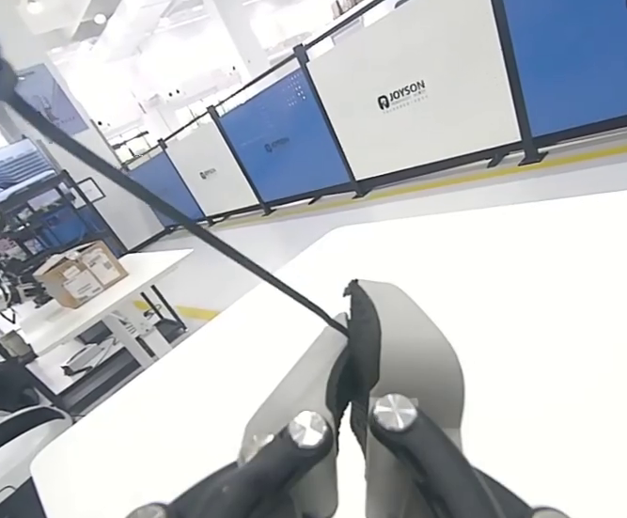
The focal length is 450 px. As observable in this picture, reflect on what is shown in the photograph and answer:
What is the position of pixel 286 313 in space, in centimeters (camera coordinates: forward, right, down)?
(54.9, -2.7, 7.3)

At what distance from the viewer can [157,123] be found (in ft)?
22.511

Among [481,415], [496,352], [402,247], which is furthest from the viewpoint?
[402,247]

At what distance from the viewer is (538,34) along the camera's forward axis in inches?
77.56

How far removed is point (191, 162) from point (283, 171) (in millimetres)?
1153

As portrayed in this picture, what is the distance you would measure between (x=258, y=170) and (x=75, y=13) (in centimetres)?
460.0

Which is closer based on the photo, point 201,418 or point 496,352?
point 496,352

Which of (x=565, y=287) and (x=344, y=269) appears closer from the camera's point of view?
(x=565, y=287)

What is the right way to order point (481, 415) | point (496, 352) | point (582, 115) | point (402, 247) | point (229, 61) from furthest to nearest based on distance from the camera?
point (229, 61)
point (582, 115)
point (402, 247)
point (496, 352)
point (481, 415)

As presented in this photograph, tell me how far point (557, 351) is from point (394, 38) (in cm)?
251.4

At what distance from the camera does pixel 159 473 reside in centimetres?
37.3

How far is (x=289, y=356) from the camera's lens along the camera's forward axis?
1.469 feet

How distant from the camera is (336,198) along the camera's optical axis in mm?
3245

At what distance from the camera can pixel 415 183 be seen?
269.2 cm

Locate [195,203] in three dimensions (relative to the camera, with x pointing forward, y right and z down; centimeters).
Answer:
(468.9, -115.1, -53.5)

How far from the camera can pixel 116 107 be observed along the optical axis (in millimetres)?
6690

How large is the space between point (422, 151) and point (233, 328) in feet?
7.739

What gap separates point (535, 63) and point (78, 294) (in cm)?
219.9

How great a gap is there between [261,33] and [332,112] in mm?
4595

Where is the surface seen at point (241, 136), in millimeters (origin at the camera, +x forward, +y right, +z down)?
(3706, -532, -958)

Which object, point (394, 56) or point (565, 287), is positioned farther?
point (394, 56)

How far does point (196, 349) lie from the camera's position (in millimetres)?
581

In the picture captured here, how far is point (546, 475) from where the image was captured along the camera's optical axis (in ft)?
0.675
